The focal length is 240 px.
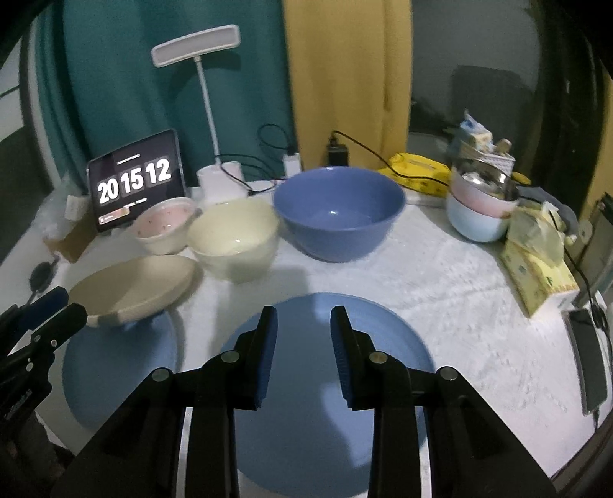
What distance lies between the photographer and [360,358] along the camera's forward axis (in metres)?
0.08

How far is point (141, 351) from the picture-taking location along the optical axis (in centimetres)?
20.8

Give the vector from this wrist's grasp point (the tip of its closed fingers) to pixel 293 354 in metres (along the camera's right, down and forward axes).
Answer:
(-0.011, 0.062, 0.078)

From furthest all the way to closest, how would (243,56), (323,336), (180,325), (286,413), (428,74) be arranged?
(428,74), (243,56), (180,325), (323,336), (286,413)

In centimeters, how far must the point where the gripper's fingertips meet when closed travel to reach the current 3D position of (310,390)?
10.0

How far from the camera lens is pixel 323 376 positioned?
0.622ft

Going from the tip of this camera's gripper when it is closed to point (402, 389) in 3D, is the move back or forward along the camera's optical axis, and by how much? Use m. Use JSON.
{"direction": "back", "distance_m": 0.070}

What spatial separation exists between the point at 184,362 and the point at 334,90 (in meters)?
0.46

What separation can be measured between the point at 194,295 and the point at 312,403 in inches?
7.80

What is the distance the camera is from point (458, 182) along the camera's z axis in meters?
0.27

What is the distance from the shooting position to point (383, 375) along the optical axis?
0.07 meters

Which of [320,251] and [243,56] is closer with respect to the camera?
[320,251]

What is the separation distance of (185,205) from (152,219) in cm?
7.0

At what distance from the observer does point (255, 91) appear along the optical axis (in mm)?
380

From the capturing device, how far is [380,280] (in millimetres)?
277

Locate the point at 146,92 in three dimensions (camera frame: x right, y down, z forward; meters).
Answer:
(-0.354, -0.356, 0.352)

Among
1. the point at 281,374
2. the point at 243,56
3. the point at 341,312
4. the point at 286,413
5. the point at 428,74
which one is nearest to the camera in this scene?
the point at 341,312

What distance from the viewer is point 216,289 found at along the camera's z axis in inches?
11.33

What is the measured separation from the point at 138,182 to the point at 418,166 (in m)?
0.57

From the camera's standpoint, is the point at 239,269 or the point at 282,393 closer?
the point at 282,393

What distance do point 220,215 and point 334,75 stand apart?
30.5 cm

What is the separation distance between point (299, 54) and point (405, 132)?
252mm

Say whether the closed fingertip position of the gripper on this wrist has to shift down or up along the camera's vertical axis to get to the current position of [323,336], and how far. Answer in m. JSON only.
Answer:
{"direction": "down", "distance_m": 0.048}

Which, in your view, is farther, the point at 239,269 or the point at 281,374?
the point at 239,269

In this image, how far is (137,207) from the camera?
410 mm

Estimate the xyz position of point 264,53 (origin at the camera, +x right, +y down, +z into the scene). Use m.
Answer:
(-0.075, -0.377, 0.330)

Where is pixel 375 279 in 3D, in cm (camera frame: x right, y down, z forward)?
(8.8, 3.6, 28.0)
